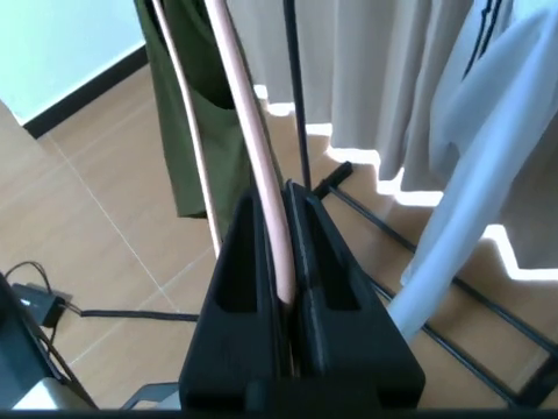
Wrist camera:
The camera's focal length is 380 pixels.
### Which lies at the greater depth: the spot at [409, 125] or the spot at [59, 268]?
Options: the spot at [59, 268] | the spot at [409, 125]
the spot at [59, 268]

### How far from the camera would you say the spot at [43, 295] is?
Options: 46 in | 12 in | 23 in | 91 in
46 in

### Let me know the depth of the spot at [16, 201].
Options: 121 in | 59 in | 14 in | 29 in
59 in

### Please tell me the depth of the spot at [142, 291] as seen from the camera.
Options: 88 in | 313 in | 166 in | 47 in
47 in

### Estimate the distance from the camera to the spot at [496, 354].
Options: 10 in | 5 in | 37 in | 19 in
37 in

